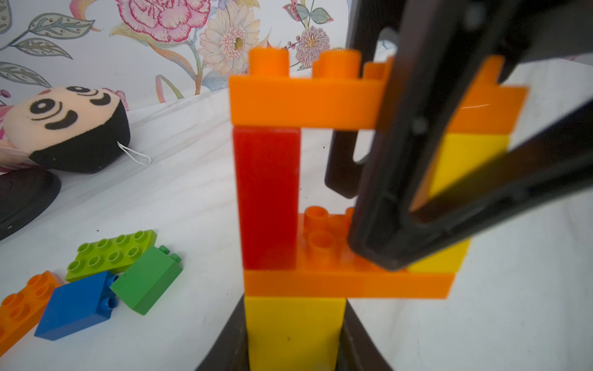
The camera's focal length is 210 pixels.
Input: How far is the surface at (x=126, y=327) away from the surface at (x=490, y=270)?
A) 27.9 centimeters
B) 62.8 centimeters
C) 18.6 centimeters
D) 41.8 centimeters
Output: A) 27.9 centimeters
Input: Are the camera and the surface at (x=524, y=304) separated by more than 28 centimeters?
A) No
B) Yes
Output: A) No
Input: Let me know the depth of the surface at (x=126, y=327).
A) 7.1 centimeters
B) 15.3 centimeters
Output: B) 15.3 centimeters
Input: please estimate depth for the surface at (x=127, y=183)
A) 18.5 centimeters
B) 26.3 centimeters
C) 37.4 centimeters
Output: B) 26.3 centimeters
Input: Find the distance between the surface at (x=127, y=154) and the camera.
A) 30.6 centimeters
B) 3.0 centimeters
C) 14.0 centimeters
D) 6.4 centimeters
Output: A) 30.6 centimeters
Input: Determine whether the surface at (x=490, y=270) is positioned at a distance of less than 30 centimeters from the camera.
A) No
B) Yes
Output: B) Yes
